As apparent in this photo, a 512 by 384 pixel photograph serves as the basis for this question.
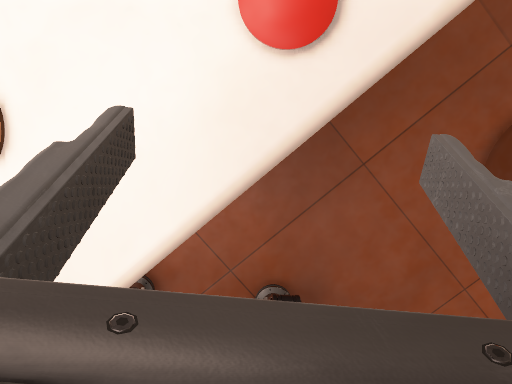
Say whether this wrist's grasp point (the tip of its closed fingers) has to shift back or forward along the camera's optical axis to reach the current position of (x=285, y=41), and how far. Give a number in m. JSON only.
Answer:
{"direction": "forward", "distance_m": 0.123}

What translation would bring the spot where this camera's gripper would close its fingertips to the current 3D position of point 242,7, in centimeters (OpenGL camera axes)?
(-2.0, 10.9, -11.9)

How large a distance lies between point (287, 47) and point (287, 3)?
0.029m

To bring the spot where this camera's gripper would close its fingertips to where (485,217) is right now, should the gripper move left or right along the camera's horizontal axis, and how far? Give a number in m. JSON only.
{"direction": "right", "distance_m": 0.062}

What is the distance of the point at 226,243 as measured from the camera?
4.161ft

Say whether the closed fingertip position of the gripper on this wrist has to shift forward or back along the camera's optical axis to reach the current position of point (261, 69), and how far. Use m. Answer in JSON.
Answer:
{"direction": "forward", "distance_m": 0.137}

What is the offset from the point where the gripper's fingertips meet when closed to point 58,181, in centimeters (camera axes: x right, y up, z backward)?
(-6.8, -1.7, 7.2)

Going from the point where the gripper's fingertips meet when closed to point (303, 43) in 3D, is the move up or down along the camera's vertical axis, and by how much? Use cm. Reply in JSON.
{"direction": "up", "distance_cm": 8.5}

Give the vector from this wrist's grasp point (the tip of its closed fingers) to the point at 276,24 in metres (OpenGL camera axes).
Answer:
(0.003, 0.096, -0.119)

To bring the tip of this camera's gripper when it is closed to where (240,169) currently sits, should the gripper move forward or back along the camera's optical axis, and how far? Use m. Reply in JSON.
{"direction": "forward", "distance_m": 0.154}

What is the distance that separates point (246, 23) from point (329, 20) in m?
0.058

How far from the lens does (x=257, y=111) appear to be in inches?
13.82

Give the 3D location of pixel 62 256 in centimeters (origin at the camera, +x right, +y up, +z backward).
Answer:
(-5.6, -1.9, -13.5)

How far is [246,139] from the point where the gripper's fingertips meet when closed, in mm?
151

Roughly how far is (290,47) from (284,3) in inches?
1.16

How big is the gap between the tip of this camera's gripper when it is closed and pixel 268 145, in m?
0.150

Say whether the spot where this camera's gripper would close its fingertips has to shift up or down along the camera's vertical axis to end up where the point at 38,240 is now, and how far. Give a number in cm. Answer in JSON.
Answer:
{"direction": "down", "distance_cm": 3.3}

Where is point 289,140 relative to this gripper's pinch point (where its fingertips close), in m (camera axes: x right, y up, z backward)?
(0.015, 0.019, -0.151)

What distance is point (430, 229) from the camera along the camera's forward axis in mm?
1256

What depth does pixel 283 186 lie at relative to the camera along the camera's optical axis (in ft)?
4.044
